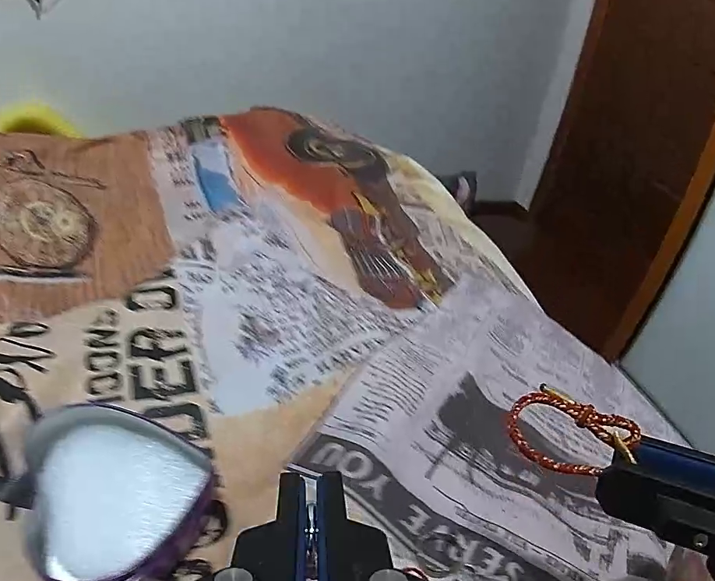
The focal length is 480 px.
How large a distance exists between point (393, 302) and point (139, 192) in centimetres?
39.5

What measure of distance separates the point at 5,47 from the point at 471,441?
4.432 feet

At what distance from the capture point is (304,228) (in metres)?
0.488

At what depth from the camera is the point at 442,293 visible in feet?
1.407

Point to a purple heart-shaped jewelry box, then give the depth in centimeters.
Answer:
(117, 498), 18.9 centimeters

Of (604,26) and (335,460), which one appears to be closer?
(335,460)

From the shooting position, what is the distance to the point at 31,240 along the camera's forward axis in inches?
16.57

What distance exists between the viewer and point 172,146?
2.295 feet

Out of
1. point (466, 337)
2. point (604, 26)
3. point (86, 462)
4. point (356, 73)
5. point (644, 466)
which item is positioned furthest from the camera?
point (604, 26)

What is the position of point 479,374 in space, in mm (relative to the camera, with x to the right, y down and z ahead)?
(85, 56, 319)

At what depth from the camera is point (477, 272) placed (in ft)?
1.639

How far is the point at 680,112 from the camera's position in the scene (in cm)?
144.5

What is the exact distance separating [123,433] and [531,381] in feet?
0.926

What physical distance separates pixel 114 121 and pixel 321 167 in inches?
34.10

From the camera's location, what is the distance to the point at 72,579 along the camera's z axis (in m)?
0.149

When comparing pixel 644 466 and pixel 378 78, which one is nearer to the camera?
pixel 644 466

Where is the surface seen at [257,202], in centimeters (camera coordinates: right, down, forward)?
(-12.4, -11.4, 59.1)

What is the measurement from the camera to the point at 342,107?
5.061ft
